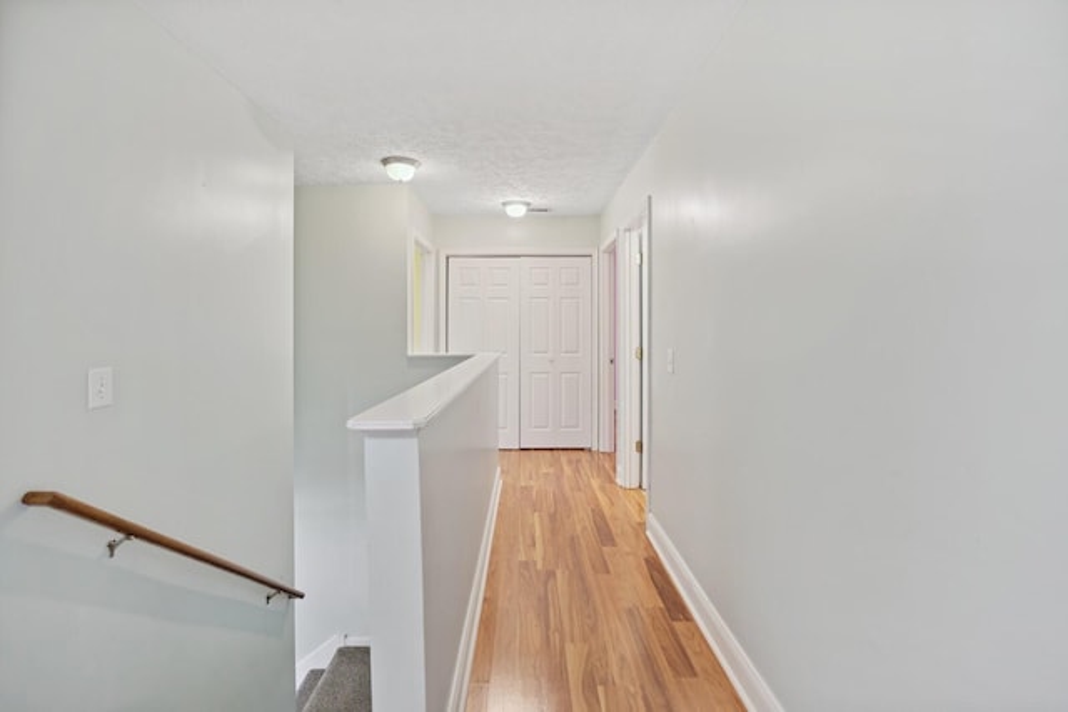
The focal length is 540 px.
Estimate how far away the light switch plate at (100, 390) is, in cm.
174.5
